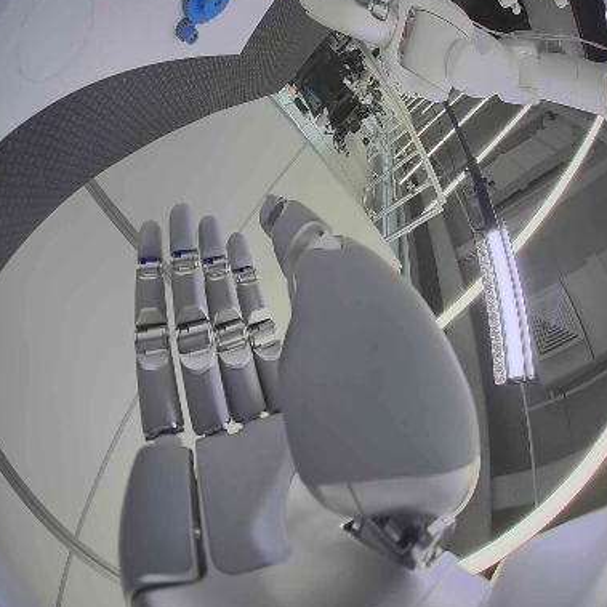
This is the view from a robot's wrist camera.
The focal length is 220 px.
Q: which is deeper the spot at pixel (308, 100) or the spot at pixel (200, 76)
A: spot at pixel (308, 100)
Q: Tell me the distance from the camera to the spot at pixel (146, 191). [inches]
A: 36.4
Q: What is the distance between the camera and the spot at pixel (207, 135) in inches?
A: 41.8
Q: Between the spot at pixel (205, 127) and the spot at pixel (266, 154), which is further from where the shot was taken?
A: spot at pixel (266, 154)
